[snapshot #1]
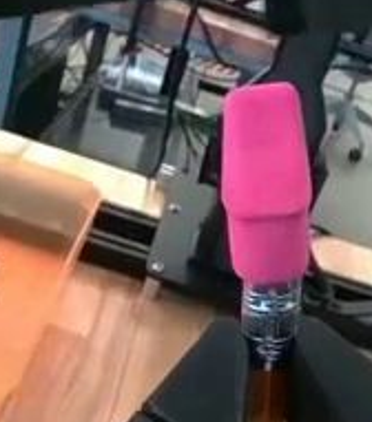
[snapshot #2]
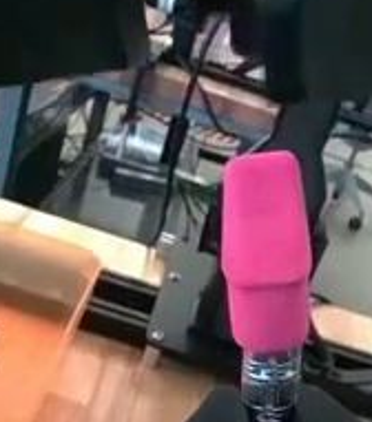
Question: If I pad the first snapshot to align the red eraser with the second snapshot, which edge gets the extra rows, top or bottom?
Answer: Top.

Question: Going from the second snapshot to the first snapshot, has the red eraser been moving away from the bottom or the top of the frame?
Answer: The bottom.

